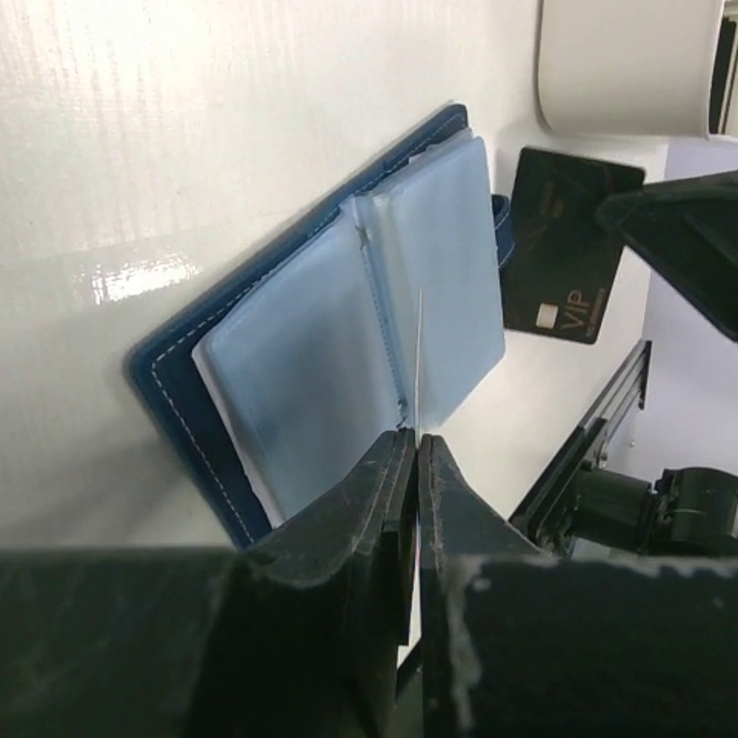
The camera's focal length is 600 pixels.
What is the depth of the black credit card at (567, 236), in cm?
28.2
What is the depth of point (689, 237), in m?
0.252
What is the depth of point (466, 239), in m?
0.217
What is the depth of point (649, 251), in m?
0.260
